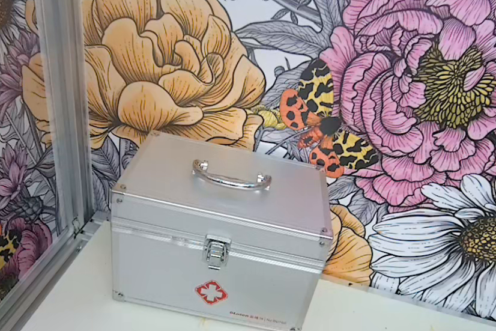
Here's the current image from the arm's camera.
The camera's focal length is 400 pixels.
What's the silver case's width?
~249 millimeters
